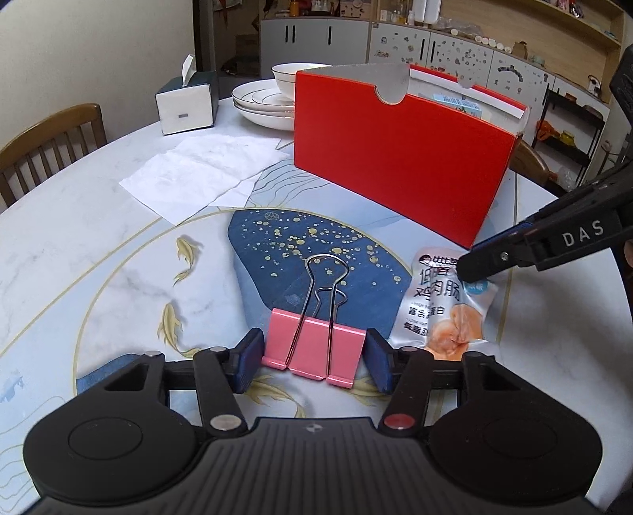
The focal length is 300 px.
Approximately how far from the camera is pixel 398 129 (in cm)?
21.7

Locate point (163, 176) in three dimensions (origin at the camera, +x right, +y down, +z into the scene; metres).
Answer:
(-0.168, -0.098, 0.294)

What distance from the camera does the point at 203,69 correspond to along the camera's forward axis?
95.81 inches

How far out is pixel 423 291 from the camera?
186mm

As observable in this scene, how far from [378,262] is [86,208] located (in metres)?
0.316

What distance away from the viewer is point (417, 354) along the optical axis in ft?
0.330

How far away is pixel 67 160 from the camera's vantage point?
72.1 cm

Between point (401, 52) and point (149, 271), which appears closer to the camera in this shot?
point (149, 271)

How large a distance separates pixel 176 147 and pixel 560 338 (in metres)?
0.478

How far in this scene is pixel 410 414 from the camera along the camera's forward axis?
0.206 feet

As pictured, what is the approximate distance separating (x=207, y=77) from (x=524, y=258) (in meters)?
0.486

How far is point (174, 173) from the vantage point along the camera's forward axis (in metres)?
0.298

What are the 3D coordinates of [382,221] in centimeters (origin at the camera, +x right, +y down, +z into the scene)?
(6.1, -3.7, 25.5)

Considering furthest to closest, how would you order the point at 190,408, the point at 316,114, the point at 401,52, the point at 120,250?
1. the point at 401,52
2. the point at 316,114
3. the point at 120,250
4. the point at 190,408

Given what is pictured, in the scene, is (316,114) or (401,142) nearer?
(401,142)

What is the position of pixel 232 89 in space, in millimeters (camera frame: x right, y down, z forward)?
(-796, -1725, 2491)

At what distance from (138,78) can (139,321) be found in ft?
3.722

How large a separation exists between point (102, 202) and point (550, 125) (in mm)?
1968

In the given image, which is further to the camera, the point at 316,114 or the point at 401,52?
the point at 401,52

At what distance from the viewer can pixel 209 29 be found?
2093 millimetres

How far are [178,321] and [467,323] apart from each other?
18.2 cm

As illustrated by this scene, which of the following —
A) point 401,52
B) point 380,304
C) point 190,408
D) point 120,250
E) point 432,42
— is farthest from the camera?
point 401,52

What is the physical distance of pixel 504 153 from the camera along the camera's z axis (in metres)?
0.167
